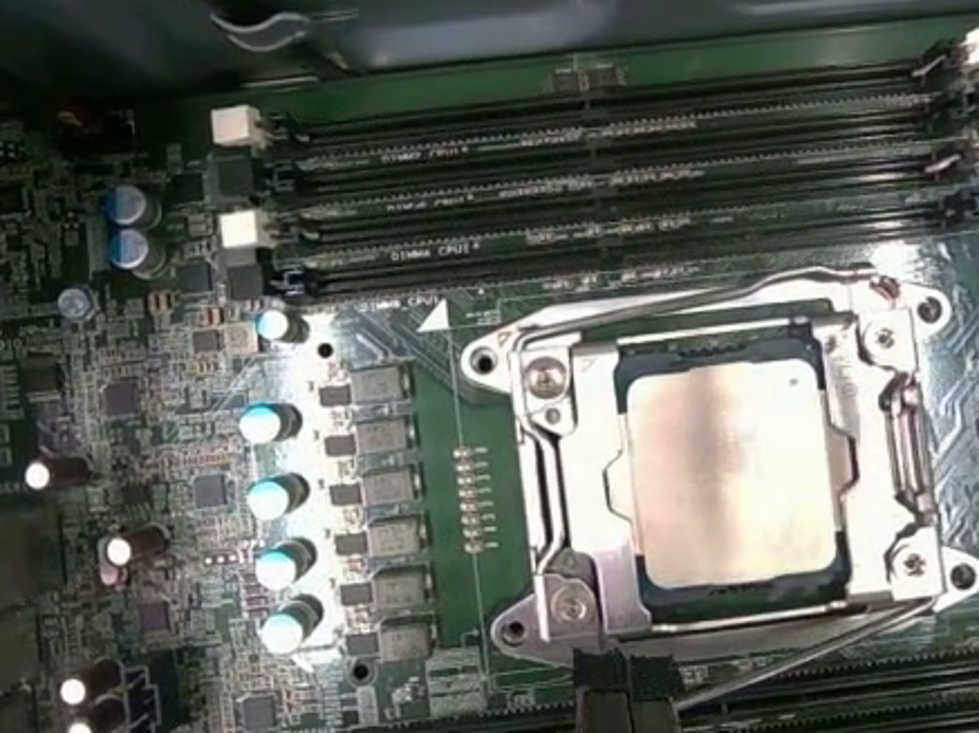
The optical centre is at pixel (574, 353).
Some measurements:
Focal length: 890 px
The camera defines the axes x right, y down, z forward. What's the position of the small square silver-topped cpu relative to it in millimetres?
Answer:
(32, 22, 178)
